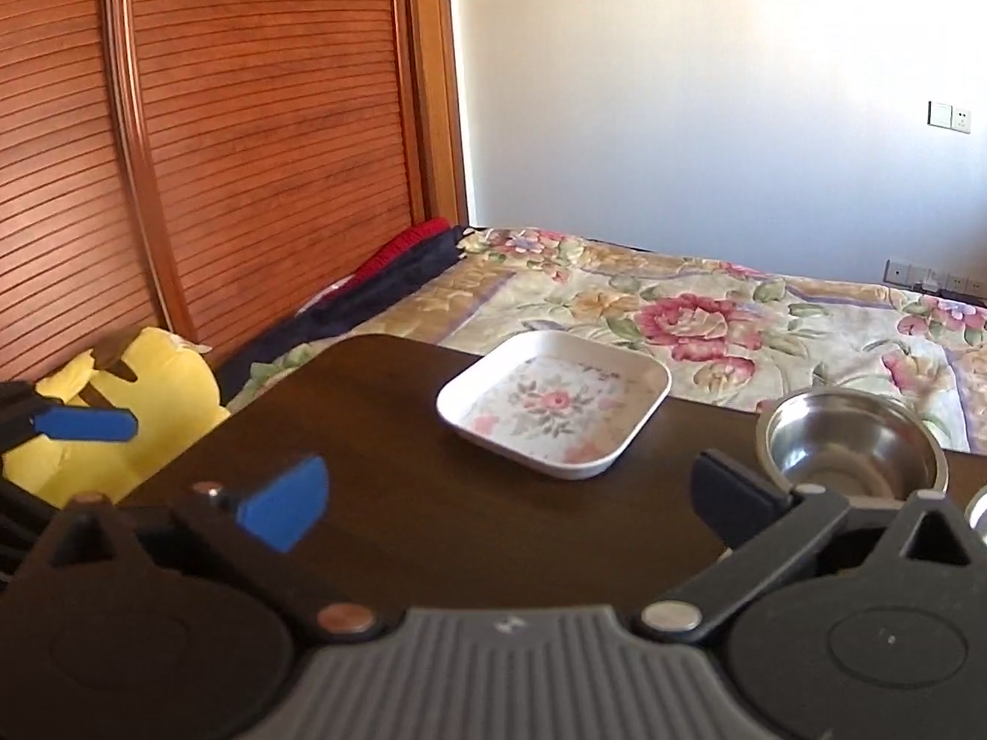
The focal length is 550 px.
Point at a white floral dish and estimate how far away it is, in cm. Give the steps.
Location: (560, 404)
Edges: (476, 363), (637, 432)
Size in pixels = √((637 − 476)² + (432 − 363)²) = 175 px
Actual size ≈ 12.3 cm
Distance from the camera = focal length × actual size / size in pixels = 550 × 12.3 / 175 = 38.7 cm
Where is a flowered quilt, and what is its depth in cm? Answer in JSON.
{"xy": [739, 337], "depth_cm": 96.1}
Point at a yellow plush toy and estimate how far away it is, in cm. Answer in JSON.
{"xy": [162, 380], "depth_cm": 59.3}
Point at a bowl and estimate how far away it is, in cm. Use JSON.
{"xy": [851, 441], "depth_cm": 30.1}
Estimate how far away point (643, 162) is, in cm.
187.6
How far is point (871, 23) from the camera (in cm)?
128.7
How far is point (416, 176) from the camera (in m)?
1.229
